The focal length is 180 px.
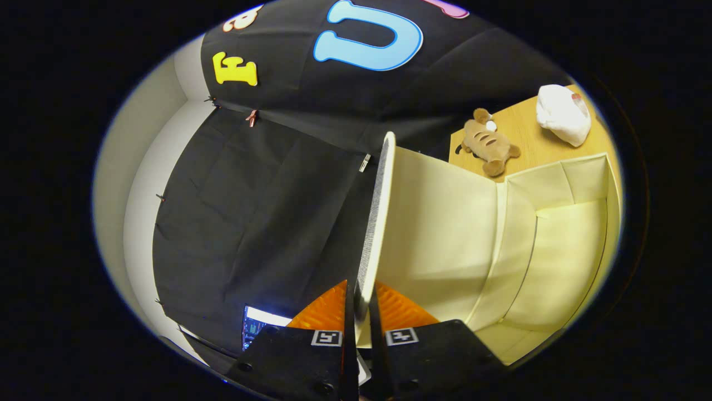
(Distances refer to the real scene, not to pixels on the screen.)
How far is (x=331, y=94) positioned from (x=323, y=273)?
3.053ft

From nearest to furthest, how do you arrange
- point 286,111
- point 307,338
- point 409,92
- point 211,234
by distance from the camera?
point 307,338 < point 409,92 < point 211,234 < point 286,111

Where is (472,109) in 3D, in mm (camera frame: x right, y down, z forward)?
(412, -413, 485)

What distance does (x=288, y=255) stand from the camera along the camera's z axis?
0.79 m

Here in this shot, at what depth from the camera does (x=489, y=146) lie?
14.11 inches

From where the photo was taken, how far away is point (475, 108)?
46.9cm

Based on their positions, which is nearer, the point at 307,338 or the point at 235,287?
the point at 307,338

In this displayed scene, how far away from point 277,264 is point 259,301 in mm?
275

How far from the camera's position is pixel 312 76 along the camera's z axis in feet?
1.72

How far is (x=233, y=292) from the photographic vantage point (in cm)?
68.3

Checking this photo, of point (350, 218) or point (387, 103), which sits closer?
point (387, 103)

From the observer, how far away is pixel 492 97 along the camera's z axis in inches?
14.52

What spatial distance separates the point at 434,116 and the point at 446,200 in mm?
639

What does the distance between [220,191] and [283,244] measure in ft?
1.63

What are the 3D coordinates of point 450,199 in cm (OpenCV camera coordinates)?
(9.4, -1.0, 17.4)

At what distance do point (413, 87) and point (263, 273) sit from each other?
1100mm

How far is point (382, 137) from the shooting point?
0.83 meters

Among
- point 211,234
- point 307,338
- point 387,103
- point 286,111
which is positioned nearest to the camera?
point 307,338

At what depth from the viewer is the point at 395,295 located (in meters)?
0.11

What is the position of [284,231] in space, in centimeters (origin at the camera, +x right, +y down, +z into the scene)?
(-36.1, 12.9, 80.5)

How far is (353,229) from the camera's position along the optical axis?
868mm

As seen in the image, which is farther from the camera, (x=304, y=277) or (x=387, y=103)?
(x=304, y=277)

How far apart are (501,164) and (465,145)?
0.19 metres
